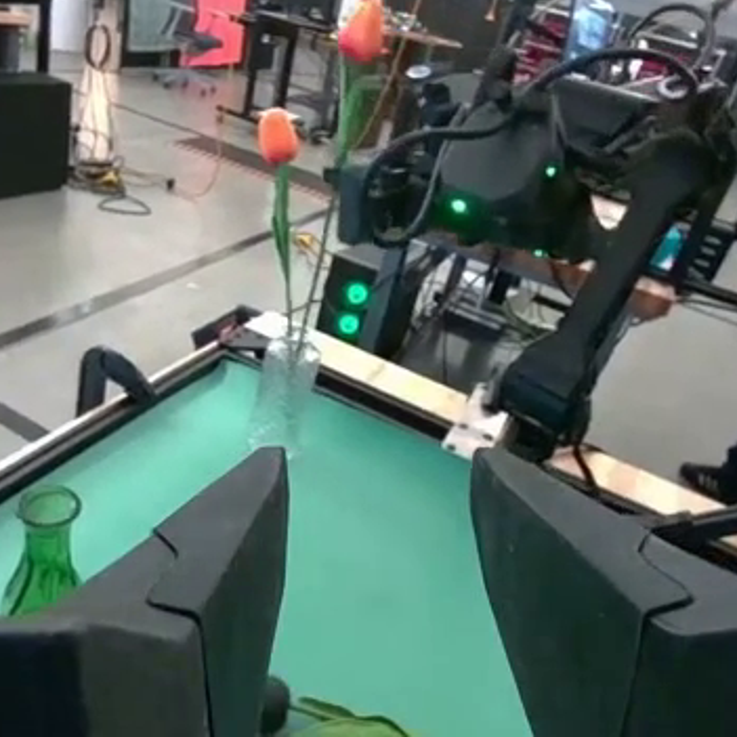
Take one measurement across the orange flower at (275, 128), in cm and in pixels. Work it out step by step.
Actual span ≈ 4.6 cm
Edges: (271, 108), (283, 163)
Span in the image = √((283 − 271)² + (163 − 108)²) = 56 px
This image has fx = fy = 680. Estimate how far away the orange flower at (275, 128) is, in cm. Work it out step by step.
Distance from the camera = focal length × actual span / span in the image = 680 × 4.6 / 56 = 55.9 cm
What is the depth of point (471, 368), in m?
2.65
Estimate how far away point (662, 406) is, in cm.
287.7
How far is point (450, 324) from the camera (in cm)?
283.0
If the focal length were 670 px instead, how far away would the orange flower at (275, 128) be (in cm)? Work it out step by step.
Distance from the camera = focal length × actual span / span in the image = 670 × 4.6 / 56 = 55.0 cm
